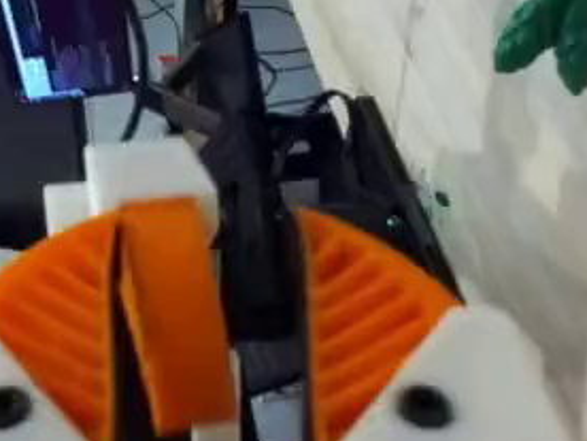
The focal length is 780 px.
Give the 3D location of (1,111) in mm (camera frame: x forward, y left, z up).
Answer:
(2305, 904, 336)

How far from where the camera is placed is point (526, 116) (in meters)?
0.333

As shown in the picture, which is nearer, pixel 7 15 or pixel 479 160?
pixel 479 160

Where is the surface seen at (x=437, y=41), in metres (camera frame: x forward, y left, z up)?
(0.404, -0.071, 0.091)

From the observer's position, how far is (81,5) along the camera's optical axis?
2.314m

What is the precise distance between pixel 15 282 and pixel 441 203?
300 millimetres

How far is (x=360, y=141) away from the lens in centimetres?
51.3

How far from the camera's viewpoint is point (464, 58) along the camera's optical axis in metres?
0.378

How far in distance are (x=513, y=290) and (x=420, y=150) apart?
11.1 centimetres

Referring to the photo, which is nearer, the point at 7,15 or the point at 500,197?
the point at 500,197

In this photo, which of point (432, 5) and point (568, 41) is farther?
point (432, 5)

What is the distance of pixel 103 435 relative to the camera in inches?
5.08

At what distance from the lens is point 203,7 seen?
78.16 inches

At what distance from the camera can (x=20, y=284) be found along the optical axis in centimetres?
15.7

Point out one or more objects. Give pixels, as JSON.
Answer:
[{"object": "wedge", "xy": [177, 333]}]

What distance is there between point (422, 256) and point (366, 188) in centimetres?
9.5

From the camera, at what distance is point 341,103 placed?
0.552 meters

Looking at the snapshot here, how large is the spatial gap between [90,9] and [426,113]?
6.934ft
